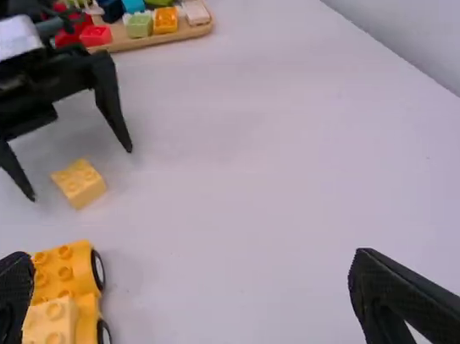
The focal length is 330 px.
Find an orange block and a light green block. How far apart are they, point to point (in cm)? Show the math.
Orange block: pixel (166, 21), depth ≈ 48.0 cm
Light green block: pixel (138, 24), depth ≈ 47.3 cm
Gap in the image plane ≈ 4.0 cm
Depth gap = 48.0 − 47.3 = 0.7 cm
Straight-line distance = √(gap in the image plane² + depth gap²) = √(4.0² + 0.7²) = 4.1 cm
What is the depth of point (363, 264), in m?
0.09
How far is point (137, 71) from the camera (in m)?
0.43
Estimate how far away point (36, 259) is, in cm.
22.6
